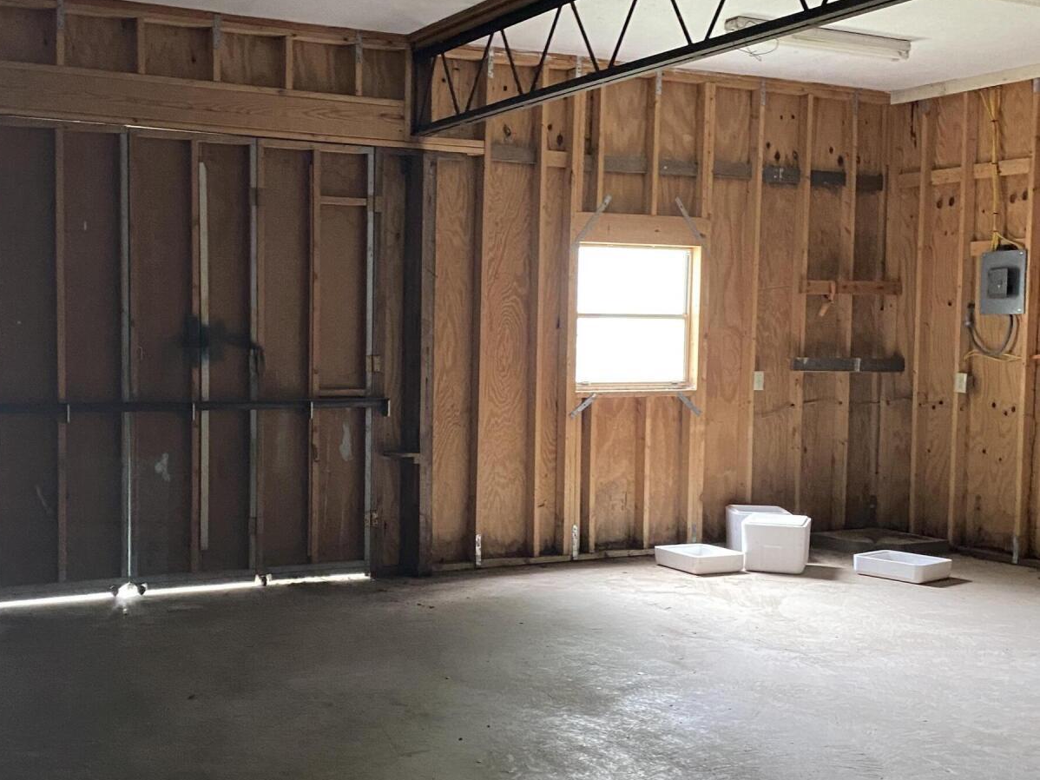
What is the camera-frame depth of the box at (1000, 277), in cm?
816.2
